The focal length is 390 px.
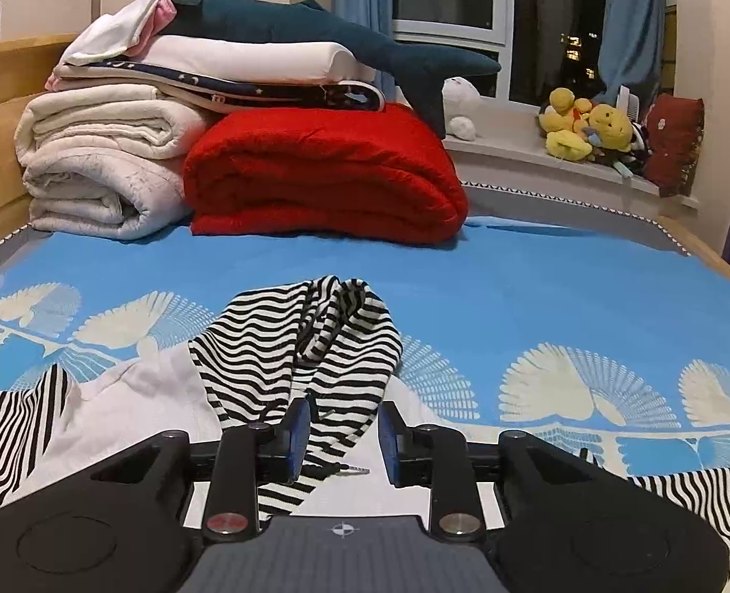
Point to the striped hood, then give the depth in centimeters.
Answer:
(337, 416), 38.4 centimeters

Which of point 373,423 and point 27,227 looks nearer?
point 373,423

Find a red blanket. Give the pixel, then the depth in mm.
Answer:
(327, 173), 692 mm

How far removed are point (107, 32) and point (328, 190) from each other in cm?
72.6

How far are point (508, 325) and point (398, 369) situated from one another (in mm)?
195

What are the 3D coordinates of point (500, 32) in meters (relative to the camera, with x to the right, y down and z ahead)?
(0.709, -1.355, 1.600)

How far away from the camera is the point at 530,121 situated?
67.90 inches

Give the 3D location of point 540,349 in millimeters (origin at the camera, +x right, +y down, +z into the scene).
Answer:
(242, 70, 500)

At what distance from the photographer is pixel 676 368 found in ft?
1.515

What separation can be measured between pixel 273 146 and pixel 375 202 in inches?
8.47

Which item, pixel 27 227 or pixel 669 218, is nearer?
pixel 27 227

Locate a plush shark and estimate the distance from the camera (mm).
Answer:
(327,28), 753 mm

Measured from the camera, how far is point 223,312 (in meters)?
0.508

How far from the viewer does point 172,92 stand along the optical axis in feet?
2.370

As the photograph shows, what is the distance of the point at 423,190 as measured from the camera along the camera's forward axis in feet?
2.287

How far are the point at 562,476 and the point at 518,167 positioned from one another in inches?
48.85

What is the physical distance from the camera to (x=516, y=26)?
156.7 cm

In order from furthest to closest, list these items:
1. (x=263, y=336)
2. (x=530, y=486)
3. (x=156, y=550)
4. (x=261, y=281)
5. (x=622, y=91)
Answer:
(x=622, y=91) → (x=261, y=281) → (x=263, y=336) → (x=530, y=486) → (x=156, y=550)

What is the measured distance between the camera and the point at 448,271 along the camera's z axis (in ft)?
2.260

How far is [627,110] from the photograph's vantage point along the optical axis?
1277 mm
